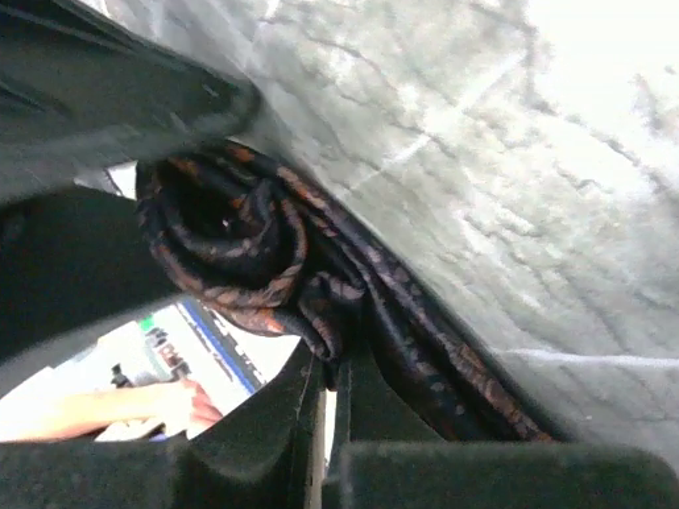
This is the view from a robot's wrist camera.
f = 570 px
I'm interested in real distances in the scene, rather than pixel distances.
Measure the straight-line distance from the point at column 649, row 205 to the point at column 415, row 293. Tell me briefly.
The distance is about 2.3 inches.
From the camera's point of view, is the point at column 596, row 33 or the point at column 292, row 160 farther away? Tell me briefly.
The point at column 292, row 160 is further.
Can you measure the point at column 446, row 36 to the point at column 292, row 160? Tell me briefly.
Approximately 2.5 inches.
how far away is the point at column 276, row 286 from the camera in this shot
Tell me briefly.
Approximately 5.0 inches.
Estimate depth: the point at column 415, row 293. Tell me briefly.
That's 4.5 inches.
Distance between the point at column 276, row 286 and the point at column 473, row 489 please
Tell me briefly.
About 3.9 inches apart.
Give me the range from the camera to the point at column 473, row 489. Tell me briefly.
Estimated at 1.2 inches.
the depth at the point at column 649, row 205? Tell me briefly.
Approximately 2.4 inches.
